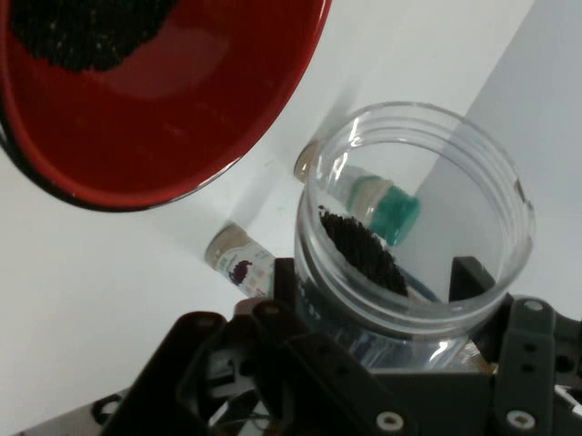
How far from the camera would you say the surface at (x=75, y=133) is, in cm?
21
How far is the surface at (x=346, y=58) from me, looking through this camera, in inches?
16
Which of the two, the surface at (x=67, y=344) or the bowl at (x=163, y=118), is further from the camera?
surface at (x=67, y=344)
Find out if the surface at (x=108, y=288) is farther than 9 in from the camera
Yes.
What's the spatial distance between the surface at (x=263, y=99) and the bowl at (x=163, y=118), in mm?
47
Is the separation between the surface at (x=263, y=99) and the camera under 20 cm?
No.
